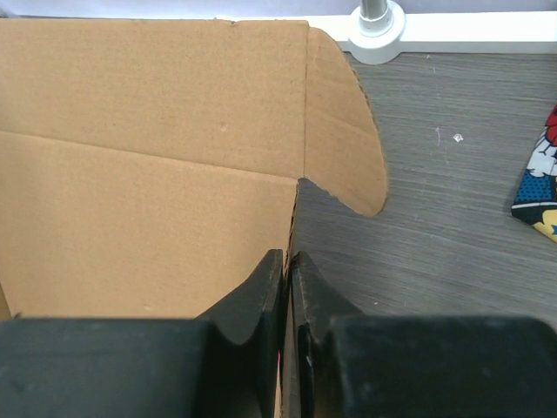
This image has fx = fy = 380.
In the comparison between the spot at pixel x=303, y=209 and the spot at pixel x=63, y=292, the closer to the camera is the spot at pixel x=63, y=292.
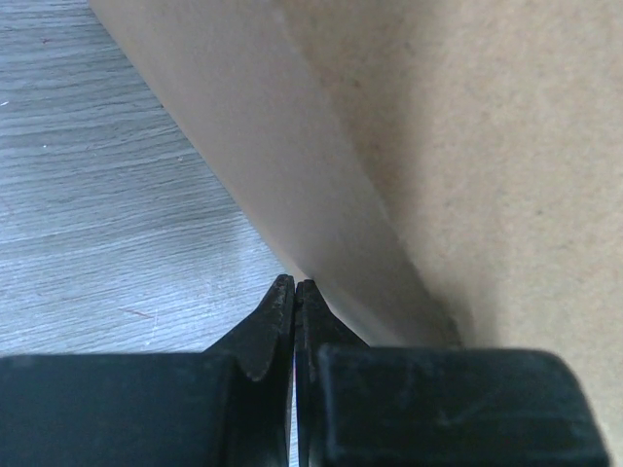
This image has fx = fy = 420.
In the comparison between the spot at pixel x=32, y=77 and the spot at pixel x=256, y=286, the closer to the camera is the spot at pixel x=32, y=77.
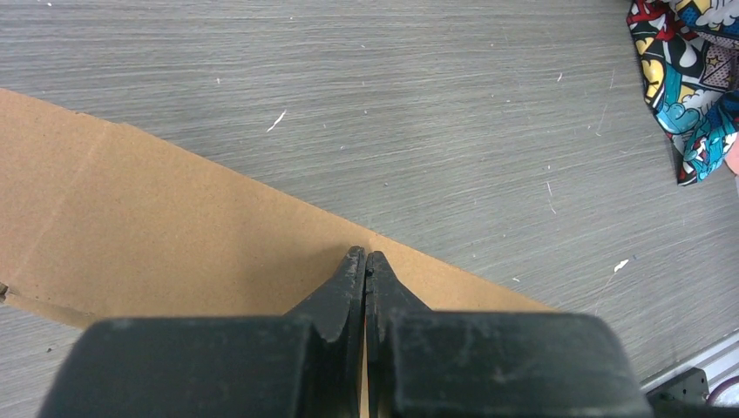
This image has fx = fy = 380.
In the comparison between the spot at pixel x=223, y=17 and the spot at pixel x=715, y=195, the closer to the camera is the spot at pixel x=223, y=17.
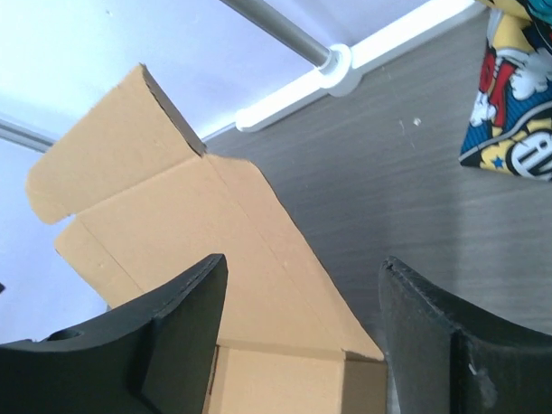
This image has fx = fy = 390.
In the comparison between the spot at pixel x=116, y=56 and the spot at pixel x=272, y=356, the closer to the camera is the spot at pixel x=272, y=356.
